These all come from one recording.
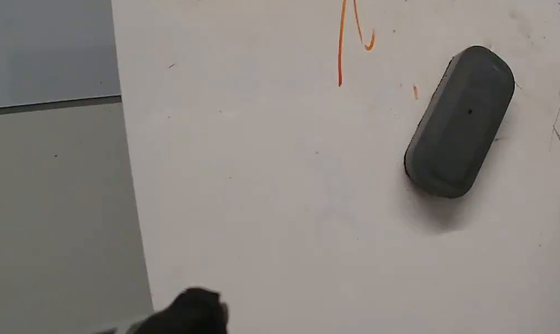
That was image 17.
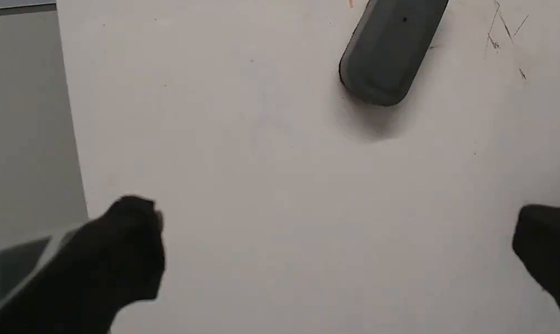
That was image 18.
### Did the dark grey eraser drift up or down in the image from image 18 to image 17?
down

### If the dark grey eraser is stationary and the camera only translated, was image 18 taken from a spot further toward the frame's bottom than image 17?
yes

